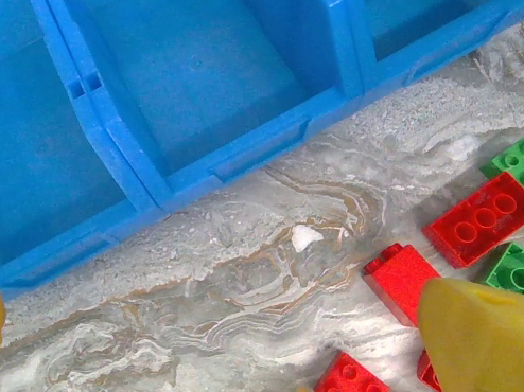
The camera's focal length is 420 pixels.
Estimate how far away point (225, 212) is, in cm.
31.5
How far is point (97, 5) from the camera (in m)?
0.39
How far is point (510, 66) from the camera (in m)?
0.32
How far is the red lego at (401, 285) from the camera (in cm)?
26.3
